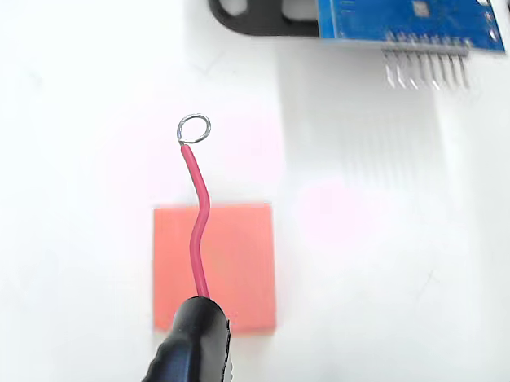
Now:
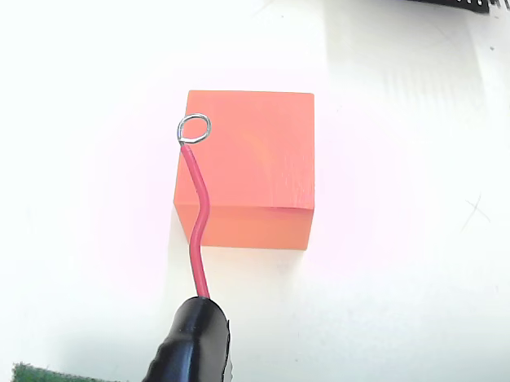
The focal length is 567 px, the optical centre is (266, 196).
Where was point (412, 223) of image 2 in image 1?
[372, 294]
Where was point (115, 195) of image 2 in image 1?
[98, 282]
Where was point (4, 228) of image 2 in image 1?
[2, 315]
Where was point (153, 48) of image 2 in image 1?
[115, 120]
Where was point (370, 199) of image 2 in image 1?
[332, 275]
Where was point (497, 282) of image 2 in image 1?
[450, 343]
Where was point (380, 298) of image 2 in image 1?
[342, 366]
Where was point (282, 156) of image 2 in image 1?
[247, 274]
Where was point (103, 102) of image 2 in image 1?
[74, 183]
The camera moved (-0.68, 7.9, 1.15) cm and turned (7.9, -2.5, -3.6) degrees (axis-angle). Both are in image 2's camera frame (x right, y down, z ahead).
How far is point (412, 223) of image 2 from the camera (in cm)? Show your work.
In image 1: (372, 294)
Lens distortion: too large to triangulate
Depth ≈ 25.5 cm
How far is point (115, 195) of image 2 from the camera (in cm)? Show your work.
In image 1: (98, 282)
Lens distortion: too large to triangulate
Depth ≈ 26.4 cm
